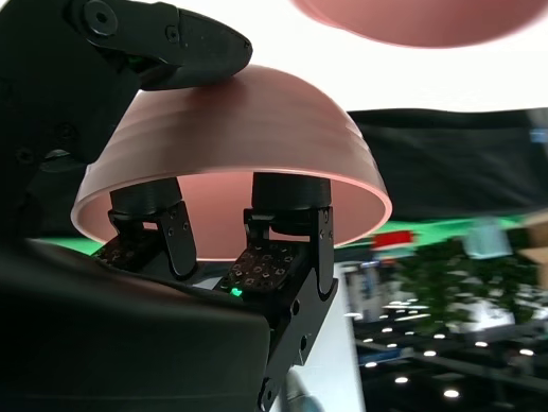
- Estimate the camera's range to the surface at column 227, row 410. Tell me briefly.
- About 3.2 in from the camera.
- How distant is the surface at column 274, row 53 from the surface at column 414, row 217? Tell me briefly.
- Roughly 22.4 in.
- depth of the surface at column 424, row 400
Answer in a sentence.
- The camera is 175.2 in from the surface at column 424, row 400.
- Give the 3D distance separating the surface at column 232, row 11 and the surface at column 444, row 9. Tell me briefly.
- Around 5.9 in, point to point.
- Tell me how far into the scene the surface at column 232, row 11 sits, measured from the camera. Answer in a sentence.
- That's 12.1 in.
- Tell me if the surface at column 274, row 53 is nearer to the camera than 8 in. Answer yes or no.
- no
